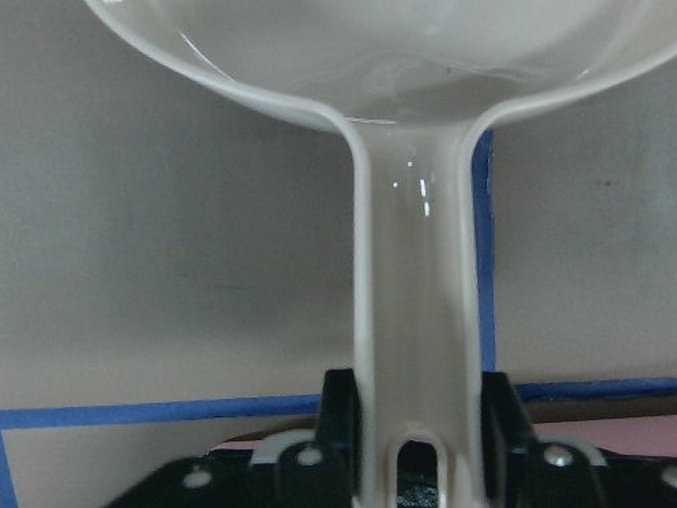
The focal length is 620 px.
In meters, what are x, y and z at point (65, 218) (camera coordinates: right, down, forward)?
(-0.114, -0.015, 0.265)

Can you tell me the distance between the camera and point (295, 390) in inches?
10.62

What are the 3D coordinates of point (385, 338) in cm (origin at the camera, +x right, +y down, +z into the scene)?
(1.2, 2.1, 15.5)

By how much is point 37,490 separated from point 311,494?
239mm

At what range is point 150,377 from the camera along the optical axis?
273 mm

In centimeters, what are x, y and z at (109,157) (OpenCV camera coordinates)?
(-9.5, -4.0, 26.0)

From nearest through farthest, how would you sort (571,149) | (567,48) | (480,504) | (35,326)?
1. (480,504)
2. (567,48)
3. (571,149)
4. (35,326)

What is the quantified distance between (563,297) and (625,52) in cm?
10.6

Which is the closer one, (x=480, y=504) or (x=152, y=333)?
(x=480, y=504)

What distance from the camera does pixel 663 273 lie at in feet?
0.838

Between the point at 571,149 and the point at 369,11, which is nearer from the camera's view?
the point at 369,11

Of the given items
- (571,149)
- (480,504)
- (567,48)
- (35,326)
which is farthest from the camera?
(35,326)

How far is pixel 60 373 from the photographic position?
275mm

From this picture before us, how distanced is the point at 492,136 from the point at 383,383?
0.138 metres

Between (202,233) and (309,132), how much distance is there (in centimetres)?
6.2

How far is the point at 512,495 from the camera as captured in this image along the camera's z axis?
0.377 ft

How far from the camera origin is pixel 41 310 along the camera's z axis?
271 mm

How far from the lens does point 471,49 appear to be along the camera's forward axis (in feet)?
0.710

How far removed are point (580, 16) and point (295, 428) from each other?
19.9cm

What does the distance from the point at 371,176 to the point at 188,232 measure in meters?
0.129

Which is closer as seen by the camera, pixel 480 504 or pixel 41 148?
pixel 480 504

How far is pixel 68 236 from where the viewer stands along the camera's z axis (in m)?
0.266

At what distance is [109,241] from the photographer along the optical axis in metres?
0.265
